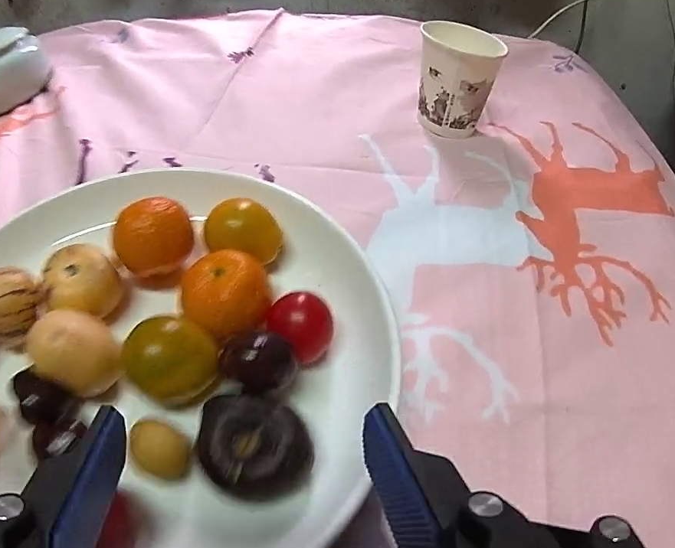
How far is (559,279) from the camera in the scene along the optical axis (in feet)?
0.86

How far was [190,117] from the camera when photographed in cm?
38.9

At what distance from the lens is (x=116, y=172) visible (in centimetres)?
32.6

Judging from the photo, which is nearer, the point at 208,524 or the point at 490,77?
the point at 208,524

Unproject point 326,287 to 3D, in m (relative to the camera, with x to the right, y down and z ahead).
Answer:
(-0.006, 0.007, 0.237)

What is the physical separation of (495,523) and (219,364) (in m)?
0.14

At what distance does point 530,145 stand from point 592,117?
0.374 feet

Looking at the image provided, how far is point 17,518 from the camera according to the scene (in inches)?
2.33

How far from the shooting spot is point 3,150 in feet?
1.14

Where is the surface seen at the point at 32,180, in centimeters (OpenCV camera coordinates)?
(-25.0, -8.3, 32.7)

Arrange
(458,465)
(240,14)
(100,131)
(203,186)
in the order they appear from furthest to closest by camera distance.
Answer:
(240,14), (100,131), (203,186), (458,465)

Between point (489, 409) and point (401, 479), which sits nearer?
point (401, 479)

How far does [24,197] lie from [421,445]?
33.6 cm

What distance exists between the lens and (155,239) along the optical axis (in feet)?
0.74

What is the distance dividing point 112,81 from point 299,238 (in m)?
0.35

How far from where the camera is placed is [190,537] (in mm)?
159

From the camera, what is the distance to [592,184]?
0.33m

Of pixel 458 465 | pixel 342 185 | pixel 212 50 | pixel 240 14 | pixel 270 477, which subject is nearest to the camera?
pixel 270 477

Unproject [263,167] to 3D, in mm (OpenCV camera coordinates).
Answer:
(-52, -79, 338)

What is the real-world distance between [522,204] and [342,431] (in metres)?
0.21

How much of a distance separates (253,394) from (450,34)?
33.4 cm

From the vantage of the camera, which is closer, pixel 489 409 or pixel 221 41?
pixel 489 409

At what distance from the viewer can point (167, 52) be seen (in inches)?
19.25
